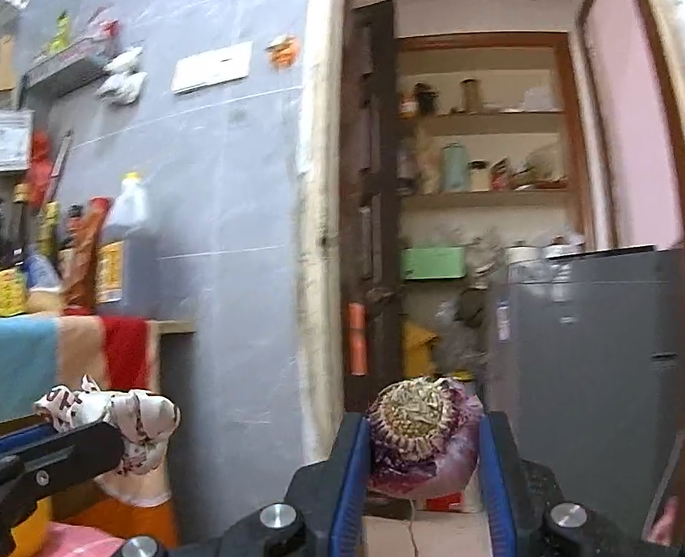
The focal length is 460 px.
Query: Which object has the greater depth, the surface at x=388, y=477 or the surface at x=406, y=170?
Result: the surface at x=406, y=170
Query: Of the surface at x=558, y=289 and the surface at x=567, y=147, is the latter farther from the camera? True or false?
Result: true
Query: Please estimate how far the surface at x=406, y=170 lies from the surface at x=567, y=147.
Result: 738mm
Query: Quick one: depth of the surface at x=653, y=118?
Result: 1126mm
